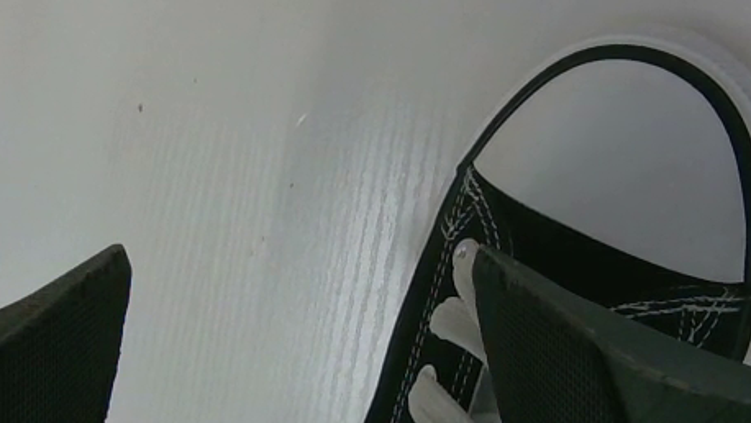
[request] Check whether the black sneaker at (622,174) lies right of the TCP.
A: Yes
B: No
[reply] A
[request] Going 3 cm along the direction the fingers point: short of the black sneaker at (622,174) still?
A: No
B: Yes
[reply] A
